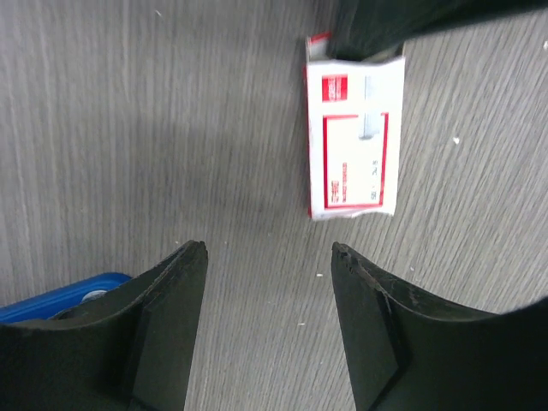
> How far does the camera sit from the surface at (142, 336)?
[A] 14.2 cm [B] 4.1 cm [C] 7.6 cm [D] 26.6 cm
C
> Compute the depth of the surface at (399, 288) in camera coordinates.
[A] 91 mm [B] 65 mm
A
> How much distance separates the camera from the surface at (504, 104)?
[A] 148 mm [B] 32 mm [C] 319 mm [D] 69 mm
A
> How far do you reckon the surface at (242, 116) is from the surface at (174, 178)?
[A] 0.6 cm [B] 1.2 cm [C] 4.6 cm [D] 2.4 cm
C
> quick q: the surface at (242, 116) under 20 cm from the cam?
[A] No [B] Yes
B
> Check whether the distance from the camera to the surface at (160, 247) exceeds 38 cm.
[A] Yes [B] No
B
